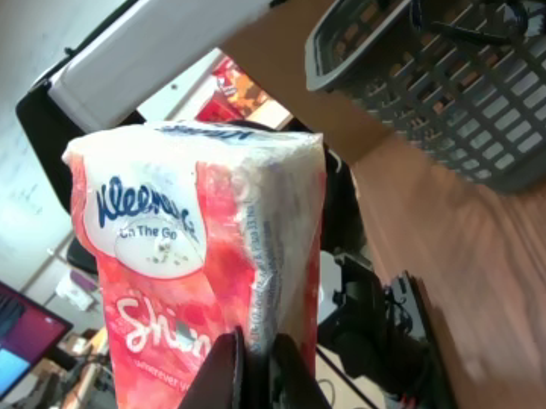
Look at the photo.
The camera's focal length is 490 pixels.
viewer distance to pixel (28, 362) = 1629 millimeters
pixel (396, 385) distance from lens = 482 millimeters
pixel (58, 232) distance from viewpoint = 3317 millimeters
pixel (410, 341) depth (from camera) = 493 millimeters
